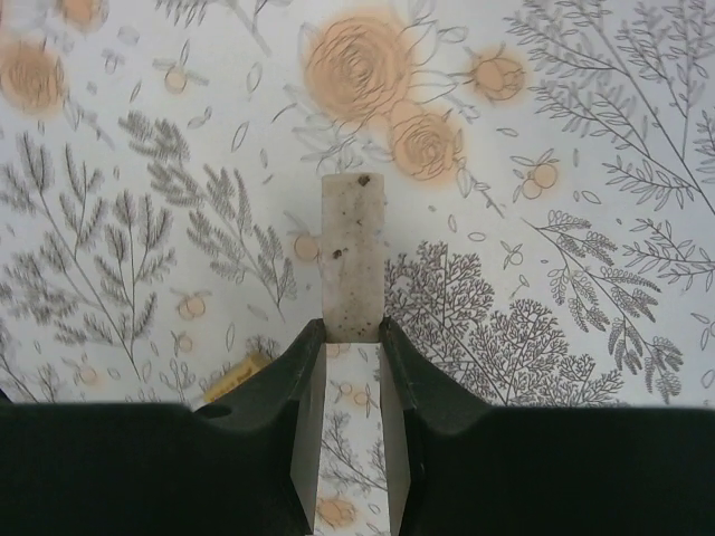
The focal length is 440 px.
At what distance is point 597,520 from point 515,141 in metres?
0.175

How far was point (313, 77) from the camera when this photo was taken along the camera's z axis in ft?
0.592

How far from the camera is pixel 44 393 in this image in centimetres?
22.2

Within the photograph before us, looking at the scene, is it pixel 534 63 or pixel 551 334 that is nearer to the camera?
pixel 534 63

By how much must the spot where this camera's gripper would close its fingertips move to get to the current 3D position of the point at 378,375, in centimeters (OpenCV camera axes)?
(1.1, 3.0, 5.9)

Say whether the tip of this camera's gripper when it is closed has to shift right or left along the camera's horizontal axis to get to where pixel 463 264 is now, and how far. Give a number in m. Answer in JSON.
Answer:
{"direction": "right", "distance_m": 0.048}

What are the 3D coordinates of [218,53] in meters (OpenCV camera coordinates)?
(-0.058, -0.091, 0.180)

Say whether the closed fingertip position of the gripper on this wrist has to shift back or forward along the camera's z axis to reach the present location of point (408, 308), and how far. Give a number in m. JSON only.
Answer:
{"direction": "forward", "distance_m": 0.051}

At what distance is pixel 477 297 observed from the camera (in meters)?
0.197

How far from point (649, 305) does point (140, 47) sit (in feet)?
0.809

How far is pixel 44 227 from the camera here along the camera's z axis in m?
0.202

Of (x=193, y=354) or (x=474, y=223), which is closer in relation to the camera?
(x=474, y=223)

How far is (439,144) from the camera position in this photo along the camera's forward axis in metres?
0.184

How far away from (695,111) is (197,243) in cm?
21.7

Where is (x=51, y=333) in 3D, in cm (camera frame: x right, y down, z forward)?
(-15.1, 3.0, 21.4)

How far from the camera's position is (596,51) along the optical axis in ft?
0.565

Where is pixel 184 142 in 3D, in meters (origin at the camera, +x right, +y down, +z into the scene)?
(-0.075, -0.057, 0.189)

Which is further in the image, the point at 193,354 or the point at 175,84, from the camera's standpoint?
the point at 193,354

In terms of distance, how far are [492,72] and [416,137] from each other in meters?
0.039

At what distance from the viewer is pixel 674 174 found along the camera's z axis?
0.181 meters

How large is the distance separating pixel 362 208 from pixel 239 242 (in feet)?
0.269

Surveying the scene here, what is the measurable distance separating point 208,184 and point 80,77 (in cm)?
6.9

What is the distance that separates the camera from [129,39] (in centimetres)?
18.1

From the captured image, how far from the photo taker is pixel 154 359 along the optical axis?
0.214 meters

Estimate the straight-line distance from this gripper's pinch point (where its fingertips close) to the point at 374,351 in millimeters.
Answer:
60
